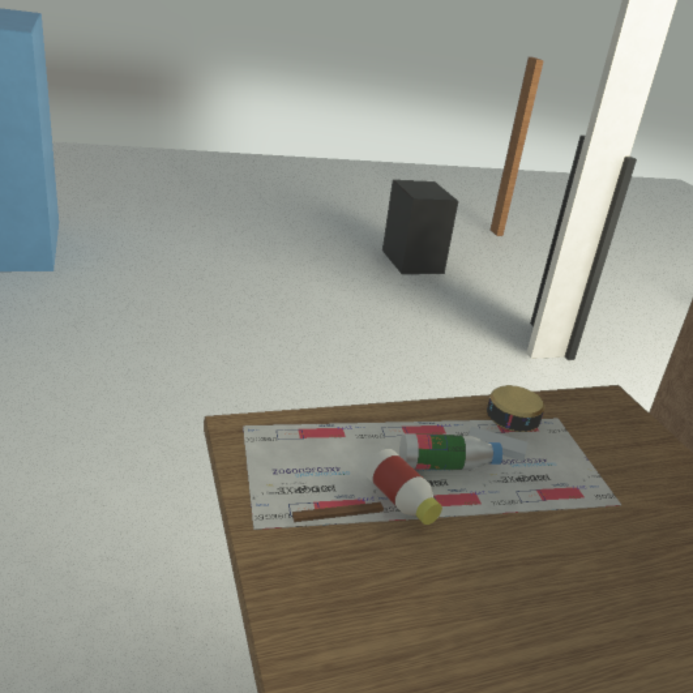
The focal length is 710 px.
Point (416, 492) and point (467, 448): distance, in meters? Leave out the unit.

0.12

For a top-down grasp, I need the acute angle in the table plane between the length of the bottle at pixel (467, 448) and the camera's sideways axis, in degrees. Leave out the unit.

5

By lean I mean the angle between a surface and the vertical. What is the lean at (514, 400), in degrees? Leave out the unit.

90

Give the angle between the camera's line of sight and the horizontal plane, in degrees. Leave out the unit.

29

